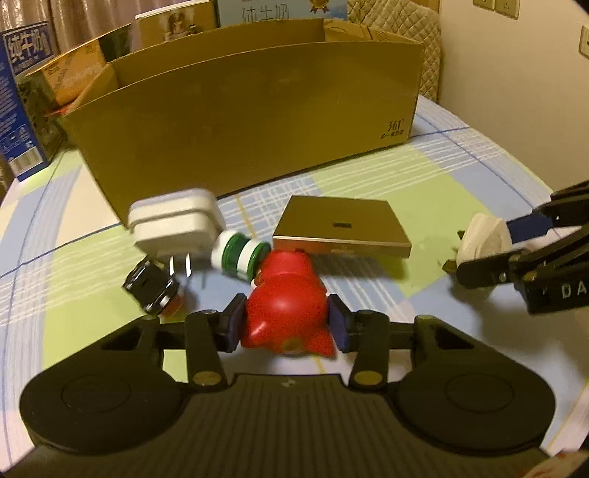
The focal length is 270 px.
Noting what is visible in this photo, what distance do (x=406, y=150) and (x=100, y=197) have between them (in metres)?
0.369

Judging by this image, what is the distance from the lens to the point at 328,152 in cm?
26.7

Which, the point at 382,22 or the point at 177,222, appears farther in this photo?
the point at 382,22

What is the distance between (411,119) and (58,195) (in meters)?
0.473

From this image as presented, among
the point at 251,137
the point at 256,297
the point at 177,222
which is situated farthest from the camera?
the point at 251,137

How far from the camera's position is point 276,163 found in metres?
0.252

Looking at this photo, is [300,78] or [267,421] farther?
[300,78]

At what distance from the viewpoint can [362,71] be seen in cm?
21.0

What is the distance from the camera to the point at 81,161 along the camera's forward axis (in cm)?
33.0

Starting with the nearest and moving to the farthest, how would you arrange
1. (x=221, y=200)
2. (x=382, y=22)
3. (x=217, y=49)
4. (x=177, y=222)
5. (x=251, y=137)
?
(x=177, y=222) → (x=251, y=137) → (x=221, y=200) → (x=217, y=49) → (x=382, y=22)

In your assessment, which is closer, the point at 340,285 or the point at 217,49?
the point at 340,285

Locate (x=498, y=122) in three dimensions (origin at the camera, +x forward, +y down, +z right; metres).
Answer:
(0.630, -0.353, 0.669)

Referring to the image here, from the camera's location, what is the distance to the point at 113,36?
0.866 ft

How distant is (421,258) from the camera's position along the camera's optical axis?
0.197m

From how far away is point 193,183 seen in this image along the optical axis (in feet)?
0.744

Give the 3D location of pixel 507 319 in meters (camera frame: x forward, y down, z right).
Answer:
(0.152, 0.065, 0.166)

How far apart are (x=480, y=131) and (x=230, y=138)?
0.898 metres

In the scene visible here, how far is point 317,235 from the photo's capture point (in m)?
0.167

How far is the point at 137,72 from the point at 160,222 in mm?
275

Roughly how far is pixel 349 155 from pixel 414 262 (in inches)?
5.58

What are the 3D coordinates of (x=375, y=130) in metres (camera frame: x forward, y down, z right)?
(0.270, -0.110, 0.093)

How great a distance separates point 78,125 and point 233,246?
14.7 centimetres

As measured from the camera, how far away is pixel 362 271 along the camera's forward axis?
194mm
